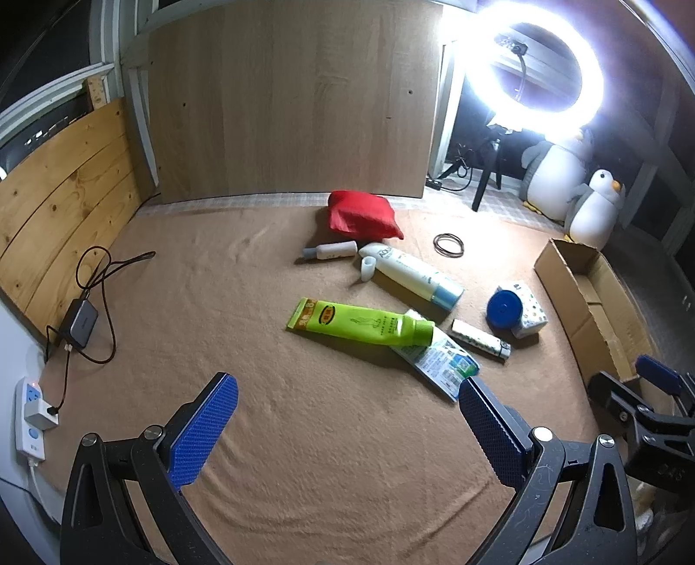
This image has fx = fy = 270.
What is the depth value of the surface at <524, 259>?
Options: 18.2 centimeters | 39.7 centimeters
39.7 centimeters
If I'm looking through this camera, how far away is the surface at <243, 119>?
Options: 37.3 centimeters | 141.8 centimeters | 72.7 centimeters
37.3 centimeters
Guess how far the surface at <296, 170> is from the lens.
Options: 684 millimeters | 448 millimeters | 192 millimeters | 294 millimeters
448 millimeters
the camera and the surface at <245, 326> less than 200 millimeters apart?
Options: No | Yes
No
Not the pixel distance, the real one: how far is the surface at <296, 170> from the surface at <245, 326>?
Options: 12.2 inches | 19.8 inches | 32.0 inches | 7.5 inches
12.2 inches
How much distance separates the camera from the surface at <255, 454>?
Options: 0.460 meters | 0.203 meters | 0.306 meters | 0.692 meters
0.203 meters
